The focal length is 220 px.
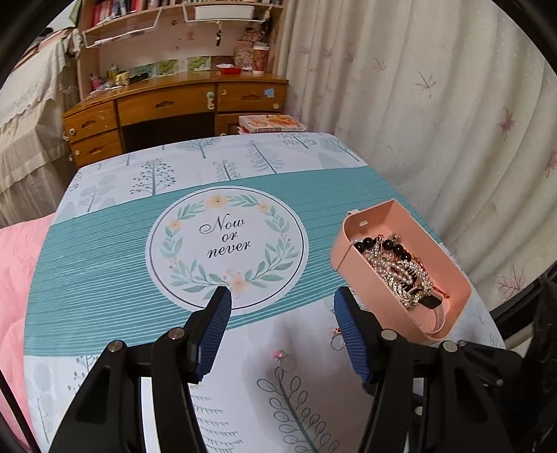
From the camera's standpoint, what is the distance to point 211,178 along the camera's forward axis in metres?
0.343

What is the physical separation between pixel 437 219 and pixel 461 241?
0.287 ft

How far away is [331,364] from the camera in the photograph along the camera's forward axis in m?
0.169

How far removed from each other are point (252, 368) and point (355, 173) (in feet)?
1.263

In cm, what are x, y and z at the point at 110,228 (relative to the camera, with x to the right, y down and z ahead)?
(-23.6, 0.0, 24.4)

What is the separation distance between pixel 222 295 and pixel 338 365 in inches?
5.58

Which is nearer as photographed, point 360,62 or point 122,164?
point 122,164

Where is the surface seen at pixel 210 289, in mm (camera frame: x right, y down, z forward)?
(-69, 63, 210)

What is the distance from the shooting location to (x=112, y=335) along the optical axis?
0.497 feet

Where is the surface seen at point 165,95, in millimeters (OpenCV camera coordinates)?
(-508, -600, 770)

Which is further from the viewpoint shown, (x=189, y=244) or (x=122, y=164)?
(x=122, y=164)

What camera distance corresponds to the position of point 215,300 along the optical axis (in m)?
0.099

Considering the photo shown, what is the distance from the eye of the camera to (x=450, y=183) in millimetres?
331

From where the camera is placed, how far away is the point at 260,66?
97.0 centimetres

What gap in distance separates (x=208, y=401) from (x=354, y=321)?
5.82 inches

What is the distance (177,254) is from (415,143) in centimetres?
52.6

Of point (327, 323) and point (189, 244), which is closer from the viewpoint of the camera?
point (327, 323)

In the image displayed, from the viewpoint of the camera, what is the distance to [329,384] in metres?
0.155

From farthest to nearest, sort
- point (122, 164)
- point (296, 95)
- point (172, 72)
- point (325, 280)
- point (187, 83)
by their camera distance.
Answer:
point (172, 72), point (296, 95), point (187, 83), point (122, 164), point (325, 280)

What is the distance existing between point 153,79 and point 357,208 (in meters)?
1.338

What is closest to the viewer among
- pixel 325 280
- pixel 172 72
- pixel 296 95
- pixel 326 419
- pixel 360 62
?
pixel 326 419

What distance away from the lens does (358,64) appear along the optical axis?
0.491 metres

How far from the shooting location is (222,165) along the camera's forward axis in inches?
14.73
